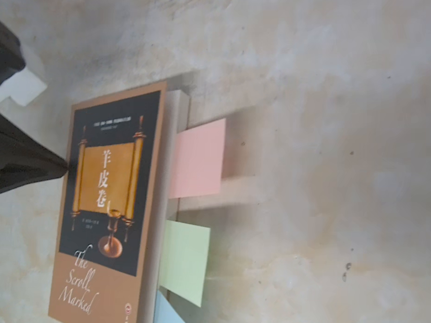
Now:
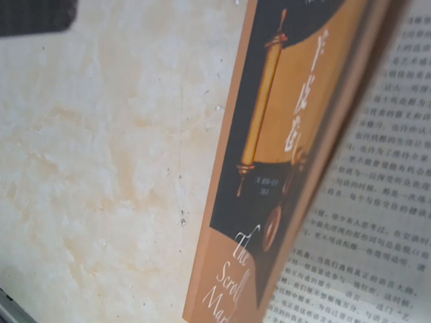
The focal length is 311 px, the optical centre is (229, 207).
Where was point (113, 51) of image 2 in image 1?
hidden
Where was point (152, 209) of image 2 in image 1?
[49, 268]
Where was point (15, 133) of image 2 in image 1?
out of view
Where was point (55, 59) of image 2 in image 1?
out of view
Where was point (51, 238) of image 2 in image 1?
out of view
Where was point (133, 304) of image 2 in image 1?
out of view
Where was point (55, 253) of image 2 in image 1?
out of view
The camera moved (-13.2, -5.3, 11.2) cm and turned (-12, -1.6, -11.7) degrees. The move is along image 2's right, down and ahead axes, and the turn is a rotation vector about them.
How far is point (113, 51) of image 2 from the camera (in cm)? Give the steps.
Match in image 1: hidden, so can't triangulate
Depth ≈ 26.0 cm
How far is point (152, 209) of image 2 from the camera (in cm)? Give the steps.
Match in image 1: (49, 268)
Lens distortion: small, but non-square pixels can throw off triangulation
Depth ≈ 24.1 cm
